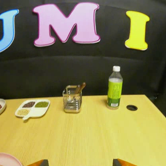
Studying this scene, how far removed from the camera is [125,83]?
806 mm

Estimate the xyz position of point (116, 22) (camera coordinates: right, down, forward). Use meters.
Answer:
(0.186, -0.415, 0.668)

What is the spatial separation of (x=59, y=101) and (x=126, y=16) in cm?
69.0

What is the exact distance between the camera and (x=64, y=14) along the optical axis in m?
0.626

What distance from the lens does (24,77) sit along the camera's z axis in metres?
0.725

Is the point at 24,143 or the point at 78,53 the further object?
the point at 78,53

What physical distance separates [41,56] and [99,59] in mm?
328

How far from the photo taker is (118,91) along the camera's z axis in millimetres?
537

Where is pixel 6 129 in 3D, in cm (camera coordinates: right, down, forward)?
(-31.9, 20.2, 44.0)

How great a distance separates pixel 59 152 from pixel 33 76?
53.4 cm

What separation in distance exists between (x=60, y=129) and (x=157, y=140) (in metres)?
0.357

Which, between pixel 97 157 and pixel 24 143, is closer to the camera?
pixel 97 157

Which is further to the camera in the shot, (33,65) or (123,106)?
(33,65)

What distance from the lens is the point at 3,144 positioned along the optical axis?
35.5 cm

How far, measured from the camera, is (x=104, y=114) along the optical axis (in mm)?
528

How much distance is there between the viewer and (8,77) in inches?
28.13

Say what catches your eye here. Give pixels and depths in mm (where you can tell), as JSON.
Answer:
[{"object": "green-labelled bottle", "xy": [115, 88], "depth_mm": 534}, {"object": "wooden table", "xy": [80, 136], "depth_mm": 402}, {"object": "wire holder", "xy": [71, 99]}]

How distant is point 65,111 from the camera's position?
0.557 m
